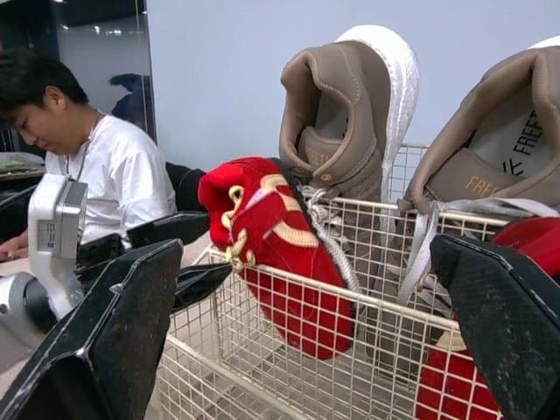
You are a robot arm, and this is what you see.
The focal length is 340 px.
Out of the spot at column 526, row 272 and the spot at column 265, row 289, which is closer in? The spot at column 526, row 272
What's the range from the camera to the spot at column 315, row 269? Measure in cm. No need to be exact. 24 cm
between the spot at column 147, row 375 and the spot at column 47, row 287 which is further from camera The spot at column 47, row 287
